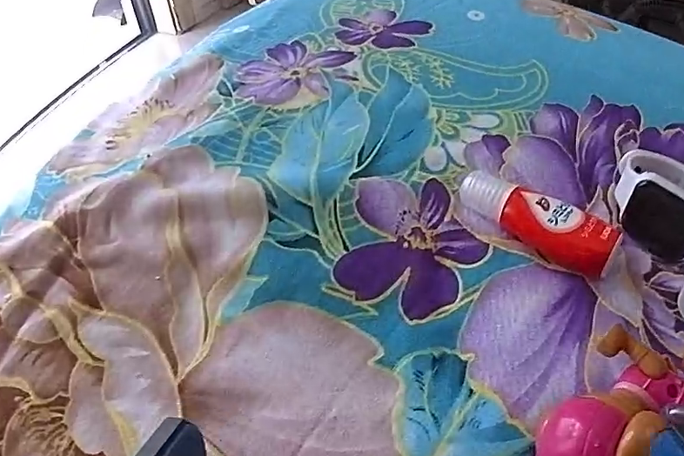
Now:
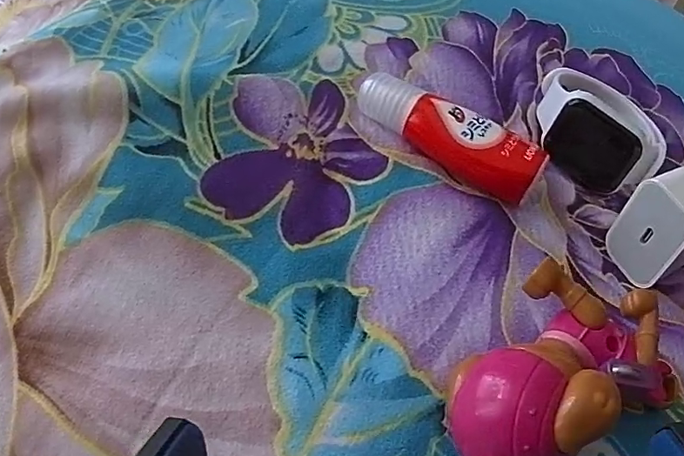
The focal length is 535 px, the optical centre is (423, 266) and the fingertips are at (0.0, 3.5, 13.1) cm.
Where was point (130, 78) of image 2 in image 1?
[265, 183]
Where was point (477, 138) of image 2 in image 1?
[560, 224]
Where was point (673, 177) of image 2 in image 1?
out of view
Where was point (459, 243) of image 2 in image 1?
[549, 313]
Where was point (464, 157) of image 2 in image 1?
[551, 240]
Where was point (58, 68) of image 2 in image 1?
[200, 173]
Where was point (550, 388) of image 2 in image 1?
[612, 426]
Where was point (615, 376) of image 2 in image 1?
[671, 416]
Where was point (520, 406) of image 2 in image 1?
[587, 440]
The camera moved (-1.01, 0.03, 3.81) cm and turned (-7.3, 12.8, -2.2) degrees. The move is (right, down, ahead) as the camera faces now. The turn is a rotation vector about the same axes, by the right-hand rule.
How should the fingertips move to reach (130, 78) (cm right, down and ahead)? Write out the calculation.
Same point in image 1: (265, 183)
Lens distortion: too large to triangulate
Depth by eye ~ 17.2 cm
Right of the camera ~ -11.1 cm
Down from the camera ~ -7.1 cm
Offset = (right, down, depth) - fingertips = (-11.1, -7.1, 17.2) - (0.0, 3.5, 13.1) = (-11.1, -10.6, 4.1) cm
If I closed now, would that point be between the fingertips? no
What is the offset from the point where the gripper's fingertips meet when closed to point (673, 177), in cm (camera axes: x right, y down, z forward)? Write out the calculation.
Same point in image 1: out of view, so can't triangulate
Depth by eye ~ 17.5 cm
Right of the camera ~ 8.9 cm
Down from the camera ~ -3.2 cm
Offset = (right, down, depth) - fingertips = (8.9, -3.2, 17.5) - (0.0, 3.5, 13.1) = (8.9, -6.7, 4.4) cm
If I closed now, would that point be between the fingertips? no
